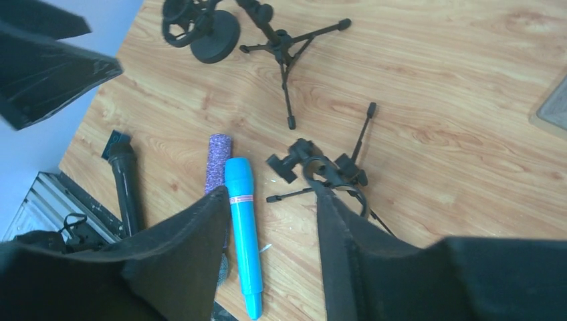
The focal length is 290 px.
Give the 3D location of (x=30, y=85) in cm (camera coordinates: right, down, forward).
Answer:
(-17.3, -5.0, 19.6)

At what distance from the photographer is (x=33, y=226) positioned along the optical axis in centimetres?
65.8

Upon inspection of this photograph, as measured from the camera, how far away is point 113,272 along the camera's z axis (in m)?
0.05

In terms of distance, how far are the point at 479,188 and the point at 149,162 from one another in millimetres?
552

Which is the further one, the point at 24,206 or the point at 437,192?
the point at 24,206

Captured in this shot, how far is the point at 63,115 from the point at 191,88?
0.36 meters

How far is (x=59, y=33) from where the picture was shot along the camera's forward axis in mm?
271

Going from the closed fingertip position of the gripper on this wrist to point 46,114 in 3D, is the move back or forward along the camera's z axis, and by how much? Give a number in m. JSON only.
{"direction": "forward", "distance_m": 0.062}

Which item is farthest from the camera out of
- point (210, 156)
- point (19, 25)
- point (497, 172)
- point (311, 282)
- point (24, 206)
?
point (24, 206)

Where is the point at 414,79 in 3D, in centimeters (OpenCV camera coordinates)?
(19.2, -11.3, 40.9)

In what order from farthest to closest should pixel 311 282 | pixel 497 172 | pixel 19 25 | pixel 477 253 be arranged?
pixel 311 282, pixel 497 172, pixel 19 25, pixel 477 253

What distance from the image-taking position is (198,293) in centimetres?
9.4

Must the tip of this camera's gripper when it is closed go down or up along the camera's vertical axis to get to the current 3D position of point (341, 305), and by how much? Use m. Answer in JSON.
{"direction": "down", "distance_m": 0.021}

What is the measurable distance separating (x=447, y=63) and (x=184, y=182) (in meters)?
0.46

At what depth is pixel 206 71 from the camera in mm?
562

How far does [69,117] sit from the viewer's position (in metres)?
0.68

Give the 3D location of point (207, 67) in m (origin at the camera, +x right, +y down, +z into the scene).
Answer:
(-0.144, -0.180, 0.564)

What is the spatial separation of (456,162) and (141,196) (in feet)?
1.76

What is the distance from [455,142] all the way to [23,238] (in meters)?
0.66

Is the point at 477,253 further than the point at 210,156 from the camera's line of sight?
No

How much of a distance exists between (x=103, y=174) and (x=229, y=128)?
319 mm

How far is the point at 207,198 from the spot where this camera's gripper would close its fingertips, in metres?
0.04

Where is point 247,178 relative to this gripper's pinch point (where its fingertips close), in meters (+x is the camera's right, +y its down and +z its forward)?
(-0.045, 0.012, 0.293)

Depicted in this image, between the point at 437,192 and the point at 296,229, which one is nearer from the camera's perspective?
the point at 437,192

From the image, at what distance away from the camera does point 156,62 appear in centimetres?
62.4

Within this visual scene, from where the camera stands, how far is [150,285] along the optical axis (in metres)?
0.06

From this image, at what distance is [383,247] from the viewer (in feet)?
0.23
